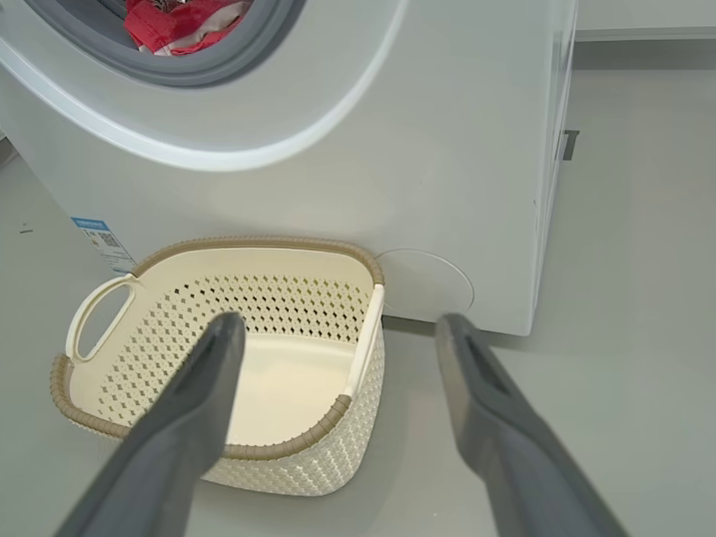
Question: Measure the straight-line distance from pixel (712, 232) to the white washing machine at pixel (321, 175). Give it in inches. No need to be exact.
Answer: ~18 inches

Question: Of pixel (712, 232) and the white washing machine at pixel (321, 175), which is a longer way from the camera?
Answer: pixel (712, 232)

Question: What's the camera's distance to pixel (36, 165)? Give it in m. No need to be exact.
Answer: ~0.52 meters

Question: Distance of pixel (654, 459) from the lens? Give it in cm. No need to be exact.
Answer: ~40 centimeters

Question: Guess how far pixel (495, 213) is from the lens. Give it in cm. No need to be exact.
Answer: ~37 centimeters

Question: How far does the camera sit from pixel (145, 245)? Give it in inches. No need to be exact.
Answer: ~23 inches

